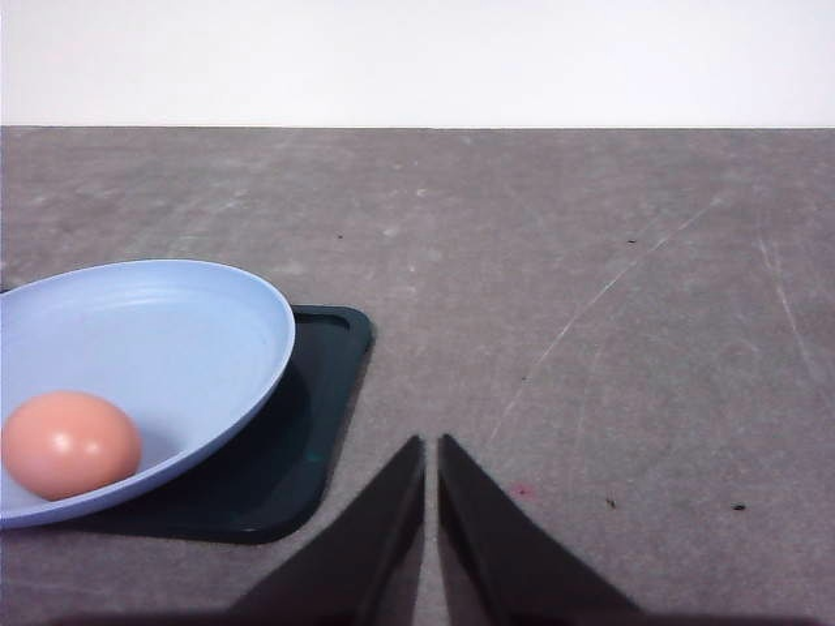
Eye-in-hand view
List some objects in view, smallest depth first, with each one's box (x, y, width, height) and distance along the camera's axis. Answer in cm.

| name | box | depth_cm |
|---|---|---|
| orange ball | [1, 391, 140, 108] | 22.7 |
| black tray | [61, 305, 311, 239] | 25.9 |
| light blue plate | [0, 260, 295, 268] | 33.2 |

